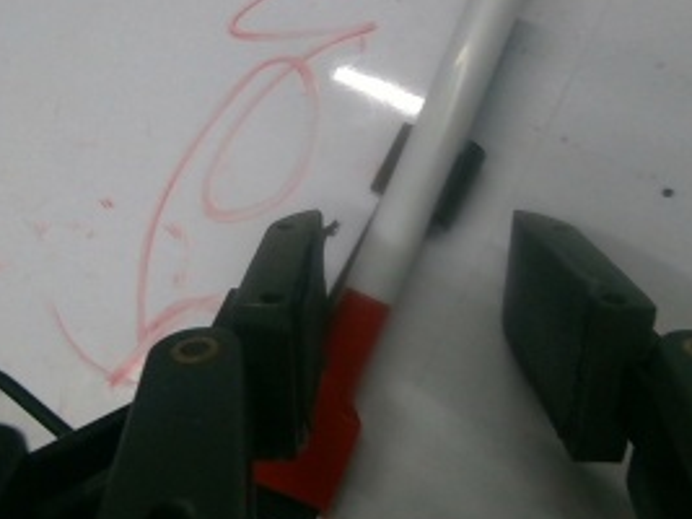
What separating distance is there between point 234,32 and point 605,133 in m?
0.092

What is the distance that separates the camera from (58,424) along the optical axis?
130 mm

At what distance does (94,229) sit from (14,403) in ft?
0.149

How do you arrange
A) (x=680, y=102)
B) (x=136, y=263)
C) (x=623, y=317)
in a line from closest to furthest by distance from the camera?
(x=623, y=317) → (x=680, y=102) → (x=136, y=263)

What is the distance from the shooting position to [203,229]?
0.427ft

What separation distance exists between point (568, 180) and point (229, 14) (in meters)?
0.094

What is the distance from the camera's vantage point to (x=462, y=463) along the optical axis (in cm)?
10.5

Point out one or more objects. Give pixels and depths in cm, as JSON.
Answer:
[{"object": "whiteboard", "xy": [19, 86], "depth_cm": 16.2}, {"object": "marker", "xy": [434, 164], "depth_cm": 11.0}]

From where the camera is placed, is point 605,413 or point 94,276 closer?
point 605,413

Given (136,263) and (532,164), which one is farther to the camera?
(136,263)

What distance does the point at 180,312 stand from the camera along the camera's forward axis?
12.7 centimetres

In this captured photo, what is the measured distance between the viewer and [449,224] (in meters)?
0.116

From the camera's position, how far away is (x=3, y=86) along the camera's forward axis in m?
0.164

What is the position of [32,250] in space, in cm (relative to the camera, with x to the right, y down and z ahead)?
(-7.9, -0.2, 14.6)

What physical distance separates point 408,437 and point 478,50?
0.078 meters

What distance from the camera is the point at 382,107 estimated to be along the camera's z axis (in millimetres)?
123

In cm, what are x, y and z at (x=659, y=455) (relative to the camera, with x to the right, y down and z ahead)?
(3.5, 2.2, 6.2)

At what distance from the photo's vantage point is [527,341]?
0.279ft
